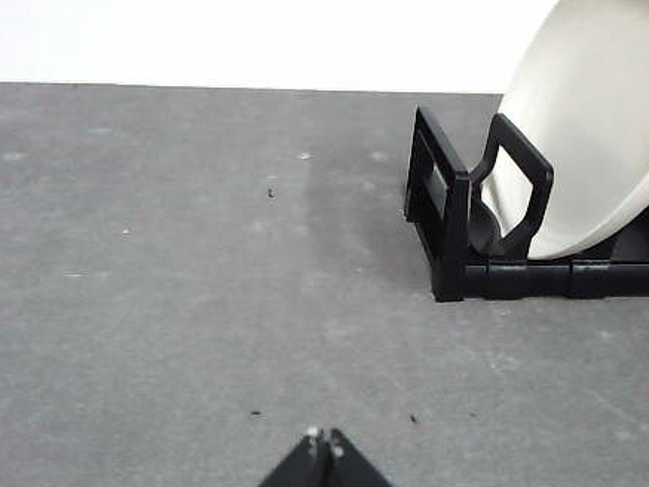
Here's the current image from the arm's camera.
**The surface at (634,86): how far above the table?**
About 4.4 in

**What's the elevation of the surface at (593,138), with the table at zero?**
About 3.1 in

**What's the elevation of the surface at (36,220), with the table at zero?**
About 0.0 in

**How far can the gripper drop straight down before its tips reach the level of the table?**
About 4.8 in

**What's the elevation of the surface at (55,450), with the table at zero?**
About 0.0 in

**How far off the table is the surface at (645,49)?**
About 5.1 in

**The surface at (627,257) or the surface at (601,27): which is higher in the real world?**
The surface at (601,27)

